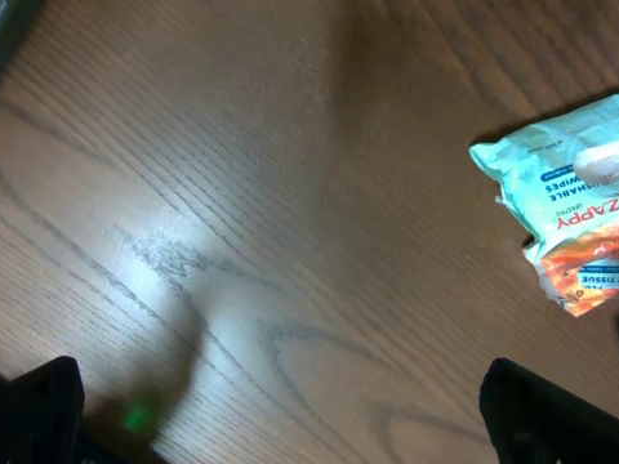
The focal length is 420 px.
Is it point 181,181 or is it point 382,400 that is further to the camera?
point 382,400

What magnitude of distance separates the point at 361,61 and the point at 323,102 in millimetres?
34

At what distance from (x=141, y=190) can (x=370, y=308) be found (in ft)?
0.602

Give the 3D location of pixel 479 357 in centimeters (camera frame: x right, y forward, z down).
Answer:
(12.8, 32.5, 9.5)

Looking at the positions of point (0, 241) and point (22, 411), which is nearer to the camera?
point (22, 411)

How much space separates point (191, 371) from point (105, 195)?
0.149 metres

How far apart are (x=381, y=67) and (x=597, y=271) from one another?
0.188 meters

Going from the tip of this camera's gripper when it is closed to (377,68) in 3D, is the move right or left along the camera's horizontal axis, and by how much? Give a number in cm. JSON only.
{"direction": "right", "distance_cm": 4.9}

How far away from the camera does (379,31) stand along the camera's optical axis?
0.260m

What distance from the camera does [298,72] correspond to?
0.867 feet

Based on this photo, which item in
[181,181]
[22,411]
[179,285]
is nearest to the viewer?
[22,411]

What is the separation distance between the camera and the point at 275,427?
33.7 centimetres

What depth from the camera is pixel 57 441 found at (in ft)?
0.271

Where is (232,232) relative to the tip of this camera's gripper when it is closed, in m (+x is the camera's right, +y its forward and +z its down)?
(-0.047, 0.196, -0.033)

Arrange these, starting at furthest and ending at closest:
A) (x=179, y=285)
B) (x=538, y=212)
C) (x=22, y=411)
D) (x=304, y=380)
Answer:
(x=304, y=380) > (x=179, y=285) > (x=538, y=212) > (x=22, y=411)

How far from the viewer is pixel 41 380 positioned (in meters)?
0.078

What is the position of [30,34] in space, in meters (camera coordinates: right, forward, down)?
(-0.177, 0.251, -0.125)

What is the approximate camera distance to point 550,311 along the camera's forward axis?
1.035 feet

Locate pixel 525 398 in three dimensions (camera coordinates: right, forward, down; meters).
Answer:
(0.041, 0.082, 0.032)

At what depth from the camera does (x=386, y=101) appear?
10.67 inches

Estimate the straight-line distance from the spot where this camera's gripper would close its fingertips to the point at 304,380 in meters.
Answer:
0.245

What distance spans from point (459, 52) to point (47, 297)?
0.333m

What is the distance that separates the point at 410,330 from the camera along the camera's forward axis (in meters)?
0.316

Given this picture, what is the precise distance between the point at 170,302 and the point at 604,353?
12.87 inches

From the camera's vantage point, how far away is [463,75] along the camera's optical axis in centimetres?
26.9

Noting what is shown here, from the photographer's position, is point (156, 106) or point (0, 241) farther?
point (0, 241)

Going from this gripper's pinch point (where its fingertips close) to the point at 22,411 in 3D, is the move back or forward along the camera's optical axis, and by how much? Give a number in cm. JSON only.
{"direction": "back", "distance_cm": 2.3}
